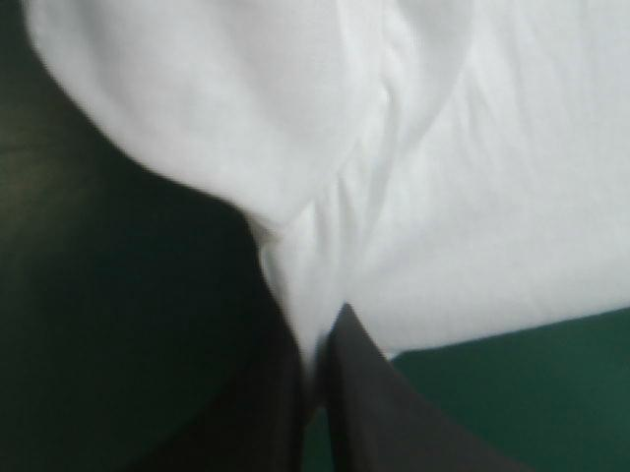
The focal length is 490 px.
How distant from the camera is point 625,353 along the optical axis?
0.136 meters

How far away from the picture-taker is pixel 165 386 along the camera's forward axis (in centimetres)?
11.7

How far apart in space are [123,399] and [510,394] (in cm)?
10.1

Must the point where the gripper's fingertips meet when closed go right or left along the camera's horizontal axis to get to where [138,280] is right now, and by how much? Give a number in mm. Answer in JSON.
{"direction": "left", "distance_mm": 40}

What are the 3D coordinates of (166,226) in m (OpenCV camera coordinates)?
(-0.031, 0.003, 0.106)

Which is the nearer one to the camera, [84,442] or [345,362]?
[345,362]

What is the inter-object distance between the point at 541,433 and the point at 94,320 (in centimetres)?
12.4

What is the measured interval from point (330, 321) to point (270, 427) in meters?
0.038

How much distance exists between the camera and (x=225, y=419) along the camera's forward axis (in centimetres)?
7.1

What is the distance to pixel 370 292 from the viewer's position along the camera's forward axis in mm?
120

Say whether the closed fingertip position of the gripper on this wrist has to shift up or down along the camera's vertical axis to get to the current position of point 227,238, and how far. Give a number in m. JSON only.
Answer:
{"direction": "up", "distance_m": 0.026}

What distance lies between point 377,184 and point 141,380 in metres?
0.072

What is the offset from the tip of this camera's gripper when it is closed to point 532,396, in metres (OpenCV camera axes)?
(0.059, 0.020, 0.016)

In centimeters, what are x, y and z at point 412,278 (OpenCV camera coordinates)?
(2.5, 1.7, 12.1)

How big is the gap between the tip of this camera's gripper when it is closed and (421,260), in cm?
3.2

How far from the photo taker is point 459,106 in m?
0.114

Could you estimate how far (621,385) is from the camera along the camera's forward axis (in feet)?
0.457

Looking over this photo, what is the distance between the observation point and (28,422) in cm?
11.4

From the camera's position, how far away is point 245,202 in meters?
0.104

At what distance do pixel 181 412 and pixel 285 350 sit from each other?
45 mm

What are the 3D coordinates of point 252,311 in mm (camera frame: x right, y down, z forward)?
(-14, 24, 115)

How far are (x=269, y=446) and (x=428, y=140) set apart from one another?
3.02 inches

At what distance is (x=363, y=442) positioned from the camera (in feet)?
0.210
